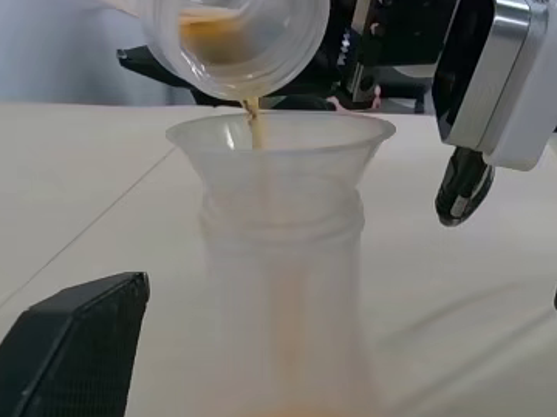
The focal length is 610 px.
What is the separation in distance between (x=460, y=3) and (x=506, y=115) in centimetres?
3.2

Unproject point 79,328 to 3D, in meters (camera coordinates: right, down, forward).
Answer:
(-0.024, 0.015, 0.074)

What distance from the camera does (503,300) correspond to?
13.36 inches

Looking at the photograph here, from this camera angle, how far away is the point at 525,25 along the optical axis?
0.117m

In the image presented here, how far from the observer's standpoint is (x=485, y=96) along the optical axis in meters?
0.129

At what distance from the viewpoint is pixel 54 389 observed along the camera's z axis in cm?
6.6

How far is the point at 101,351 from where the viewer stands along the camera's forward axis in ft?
0.262

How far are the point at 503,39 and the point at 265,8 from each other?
5.8 cm

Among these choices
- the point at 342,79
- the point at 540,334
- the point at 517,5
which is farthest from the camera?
the point at 540,334

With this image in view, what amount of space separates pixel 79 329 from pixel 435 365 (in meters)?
0.244

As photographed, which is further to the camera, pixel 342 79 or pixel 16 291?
pixel 16 291

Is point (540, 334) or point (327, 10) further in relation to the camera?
point (540, 334)

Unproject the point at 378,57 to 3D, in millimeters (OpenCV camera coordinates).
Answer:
(28, -42, 174)

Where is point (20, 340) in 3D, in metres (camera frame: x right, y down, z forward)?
(-0.030, 0.016, 0.071)

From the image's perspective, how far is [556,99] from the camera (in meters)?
0.129

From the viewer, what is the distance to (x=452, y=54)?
0.143 meters

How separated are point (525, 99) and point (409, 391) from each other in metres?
0.177

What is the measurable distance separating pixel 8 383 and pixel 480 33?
0.352 ft

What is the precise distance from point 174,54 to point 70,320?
94 mm

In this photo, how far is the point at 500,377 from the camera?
0.907ft

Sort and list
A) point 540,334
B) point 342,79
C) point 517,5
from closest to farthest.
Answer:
point 517,5, point 342,79, point 540,334

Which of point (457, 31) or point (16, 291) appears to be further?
point (16, 291)

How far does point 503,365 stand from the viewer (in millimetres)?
285
